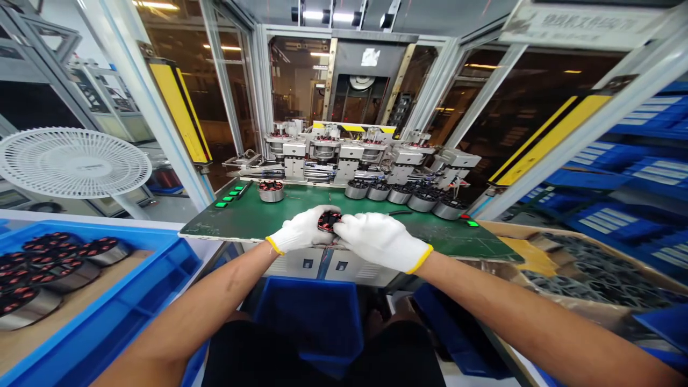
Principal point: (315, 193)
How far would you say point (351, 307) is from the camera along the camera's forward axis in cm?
86.6

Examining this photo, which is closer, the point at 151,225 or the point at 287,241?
the point at 287,241

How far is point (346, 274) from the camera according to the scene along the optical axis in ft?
2.90

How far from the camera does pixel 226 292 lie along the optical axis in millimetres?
236

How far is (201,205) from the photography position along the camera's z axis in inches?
21.75

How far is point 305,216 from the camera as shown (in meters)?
0.32

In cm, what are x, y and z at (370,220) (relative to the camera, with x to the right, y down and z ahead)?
(8.1, 5.4, 25.0)

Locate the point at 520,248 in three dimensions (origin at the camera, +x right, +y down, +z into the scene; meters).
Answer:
(0.616, 0.222, 0.505)

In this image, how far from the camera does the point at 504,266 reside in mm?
375

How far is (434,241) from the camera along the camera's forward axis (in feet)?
1.23

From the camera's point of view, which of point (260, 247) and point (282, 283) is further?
point (282, 283)

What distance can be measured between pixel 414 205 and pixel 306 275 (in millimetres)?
762

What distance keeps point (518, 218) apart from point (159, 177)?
440.0 centimetres

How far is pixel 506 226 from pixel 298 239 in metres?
0.67

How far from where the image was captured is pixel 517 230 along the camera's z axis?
0.52 metres

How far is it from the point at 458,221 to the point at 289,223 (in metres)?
0.46

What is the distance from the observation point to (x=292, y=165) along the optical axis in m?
0.49

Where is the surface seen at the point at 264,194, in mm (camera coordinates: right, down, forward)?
(-142, 7, 467)

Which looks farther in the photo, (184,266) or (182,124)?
(184,266)

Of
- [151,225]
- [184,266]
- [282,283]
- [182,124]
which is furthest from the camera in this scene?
[282,283]

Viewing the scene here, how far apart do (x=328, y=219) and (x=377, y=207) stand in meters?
0.25

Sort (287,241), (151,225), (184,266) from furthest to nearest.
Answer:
(151,225)
(184,266)
(287,241)

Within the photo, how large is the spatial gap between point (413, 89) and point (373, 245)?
59.67 inches
